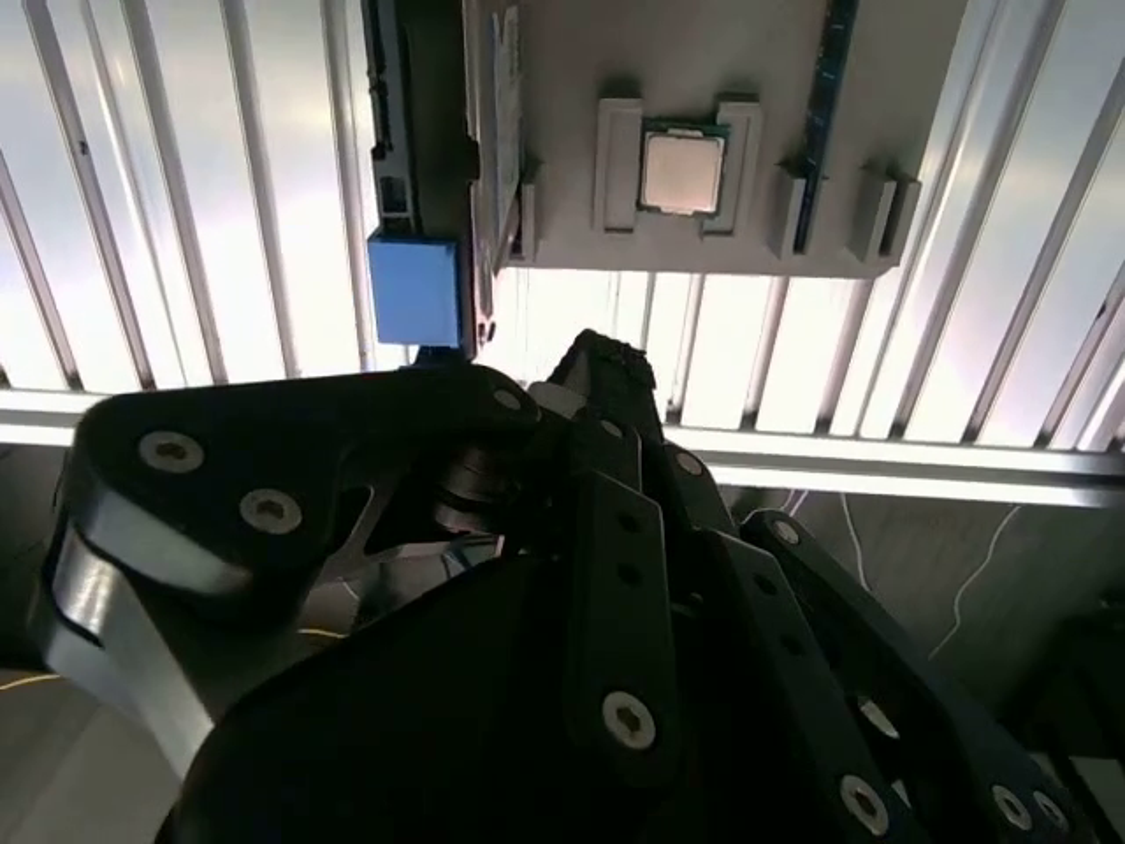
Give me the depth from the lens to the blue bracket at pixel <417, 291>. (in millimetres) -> 166 millimetres
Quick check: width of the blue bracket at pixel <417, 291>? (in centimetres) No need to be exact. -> 2 centimetres
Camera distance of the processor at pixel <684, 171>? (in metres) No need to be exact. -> 0.29 metres
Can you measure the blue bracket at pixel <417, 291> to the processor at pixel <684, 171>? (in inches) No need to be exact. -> 6 inches
